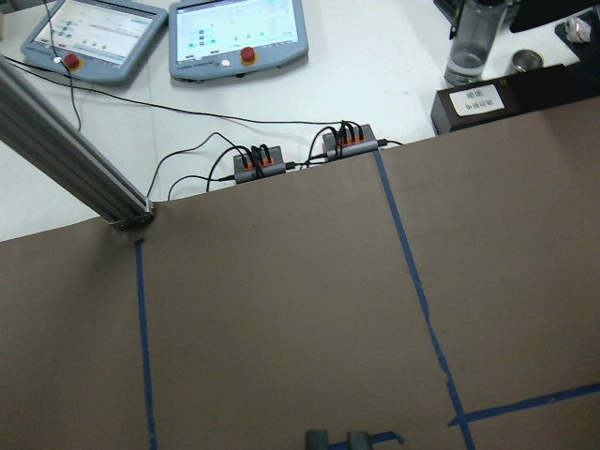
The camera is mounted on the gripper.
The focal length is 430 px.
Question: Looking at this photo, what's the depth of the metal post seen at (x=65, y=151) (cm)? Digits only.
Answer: 51.2

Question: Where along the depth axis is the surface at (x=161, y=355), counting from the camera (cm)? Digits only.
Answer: 60.9

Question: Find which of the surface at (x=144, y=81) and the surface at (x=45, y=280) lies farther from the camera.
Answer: surface at (x=144, y=81)

